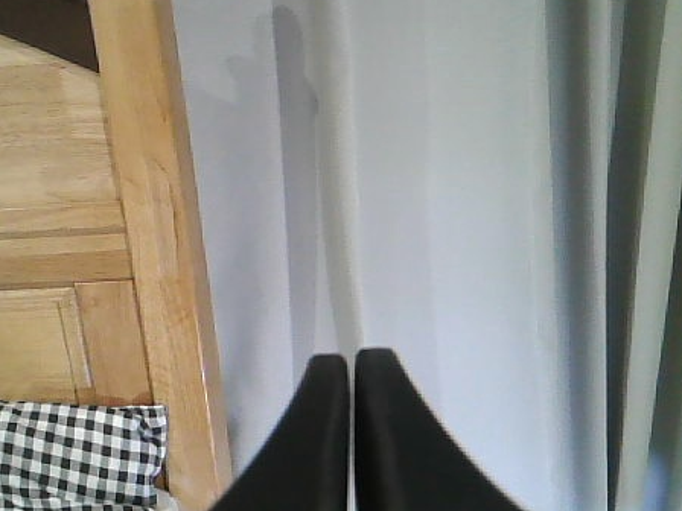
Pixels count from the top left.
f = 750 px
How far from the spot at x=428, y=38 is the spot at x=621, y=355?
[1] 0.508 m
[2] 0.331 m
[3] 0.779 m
1
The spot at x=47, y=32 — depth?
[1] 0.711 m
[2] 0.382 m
1
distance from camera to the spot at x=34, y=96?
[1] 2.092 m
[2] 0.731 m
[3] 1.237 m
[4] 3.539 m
2
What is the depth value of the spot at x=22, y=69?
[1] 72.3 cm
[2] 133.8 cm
1
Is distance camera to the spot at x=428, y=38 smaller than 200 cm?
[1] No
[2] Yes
2
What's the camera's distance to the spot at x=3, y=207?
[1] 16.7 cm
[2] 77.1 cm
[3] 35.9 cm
2
